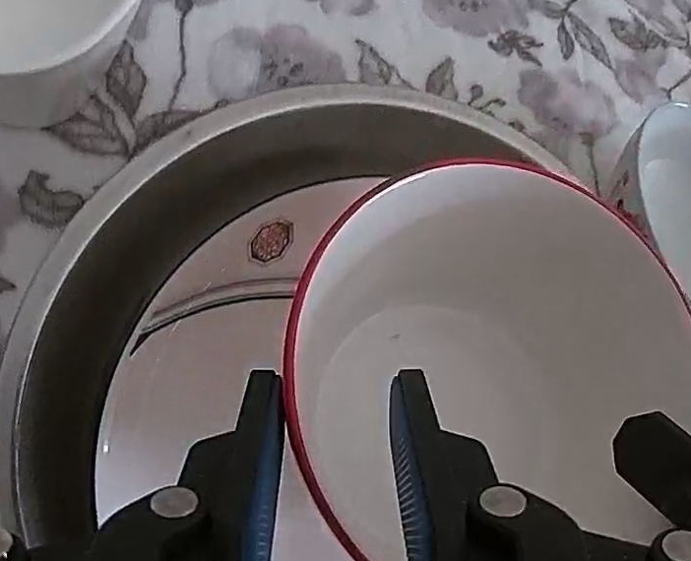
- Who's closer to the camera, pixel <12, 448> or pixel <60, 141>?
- pixel <12, 448>
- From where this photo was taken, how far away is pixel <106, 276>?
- roughly 14.7 cm
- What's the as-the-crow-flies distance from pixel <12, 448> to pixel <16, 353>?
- roughly 2.4 cm
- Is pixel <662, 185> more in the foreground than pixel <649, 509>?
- no
